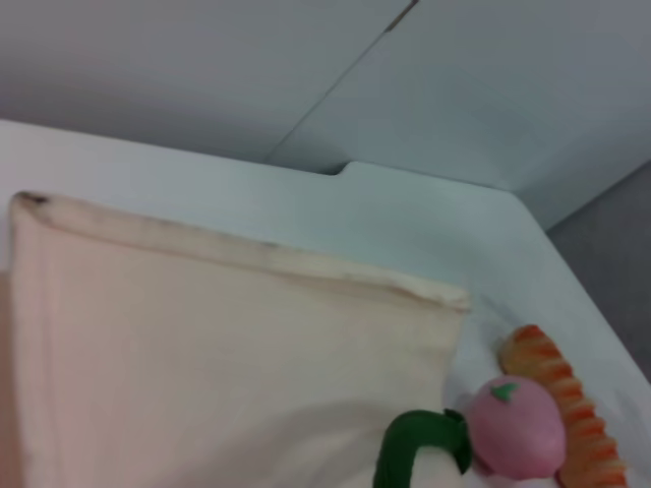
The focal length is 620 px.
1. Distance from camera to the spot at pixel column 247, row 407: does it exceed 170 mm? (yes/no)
yes
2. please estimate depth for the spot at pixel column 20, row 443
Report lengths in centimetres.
20.8
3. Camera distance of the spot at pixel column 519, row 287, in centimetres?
62.9
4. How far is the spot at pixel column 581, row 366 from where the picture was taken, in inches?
24.1
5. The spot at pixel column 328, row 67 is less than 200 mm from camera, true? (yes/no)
no
